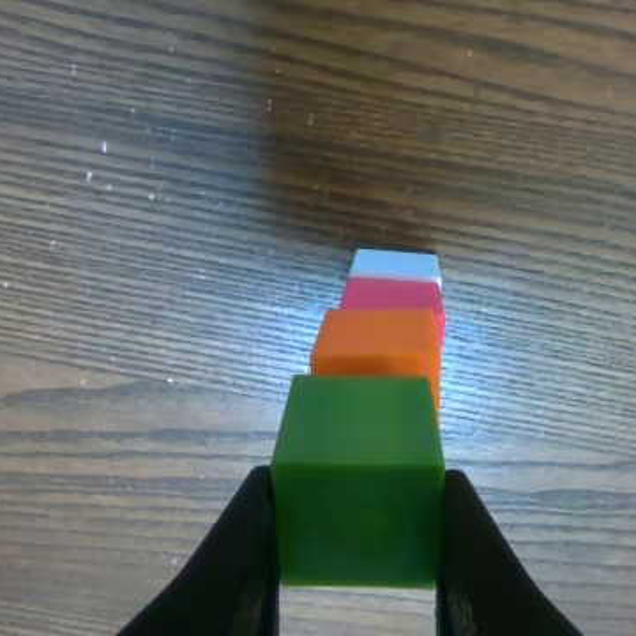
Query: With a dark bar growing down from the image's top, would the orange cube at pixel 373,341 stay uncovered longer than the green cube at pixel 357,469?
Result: No
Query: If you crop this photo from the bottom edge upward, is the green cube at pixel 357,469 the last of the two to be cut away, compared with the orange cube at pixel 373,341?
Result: No
